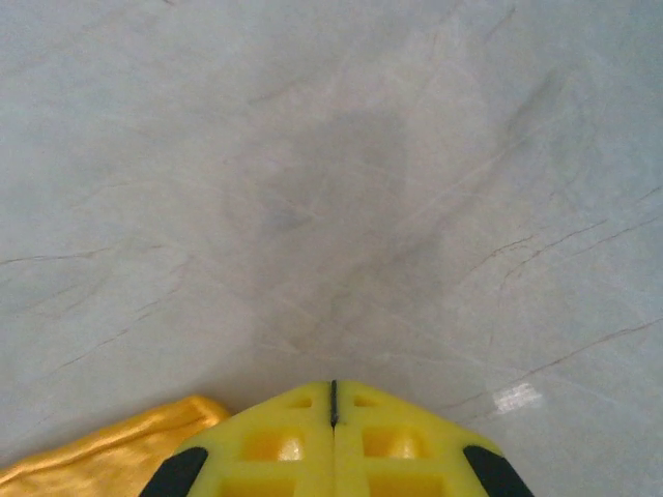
What's the camera depth reading for the point at (547, 462)? A rough figure will do.
12 centimetres.

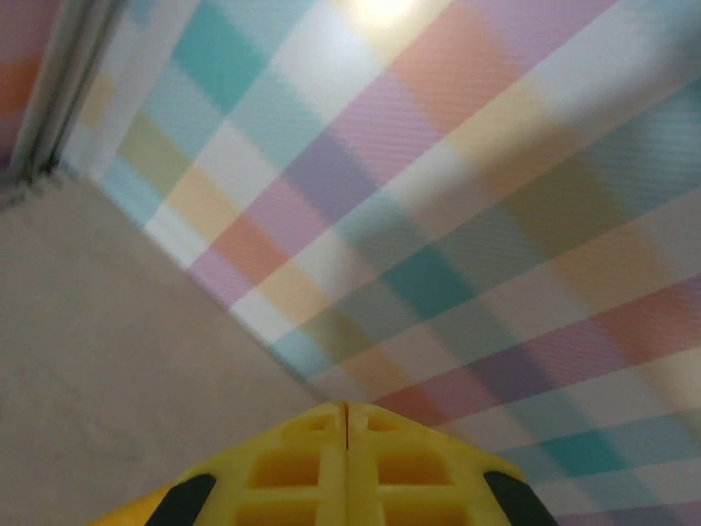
What's the camera depth reading for the point at (55, 66)? A rough figure will do.
48 centimetres.

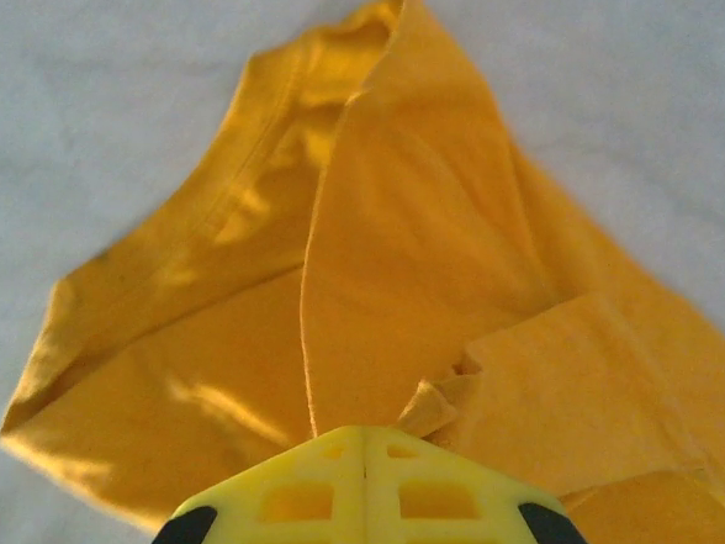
What's the camera depth reading for the point at (644, 301)? A rough figure will do.
25 centimetres.

